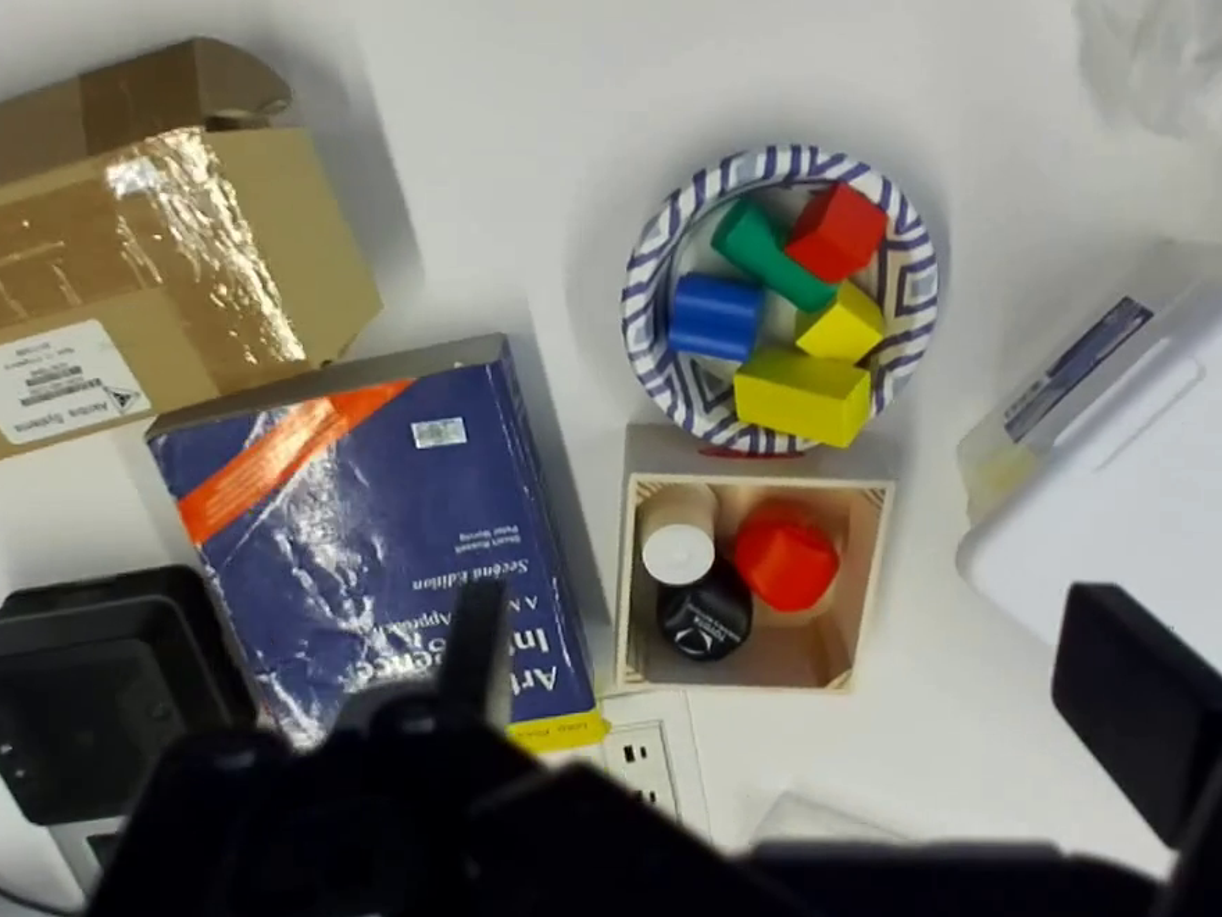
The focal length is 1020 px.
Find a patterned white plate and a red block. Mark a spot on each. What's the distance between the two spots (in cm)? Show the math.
Patterned white plate: at (647, 310), depth ≈ 49.6 cm
Red block: at (840, 232), depth ≈ 46.2 cm
Offset across the image ≈ 9.0 cm
Depth offset = 49.6 - 46.2 = 3.4 cm
Distance = √(offset across the image² + depth offset²) = √(9.0² + 3.4²) = 9.6 cm
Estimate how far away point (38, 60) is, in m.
0.481
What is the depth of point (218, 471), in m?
0.527
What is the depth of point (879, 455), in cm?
54.1
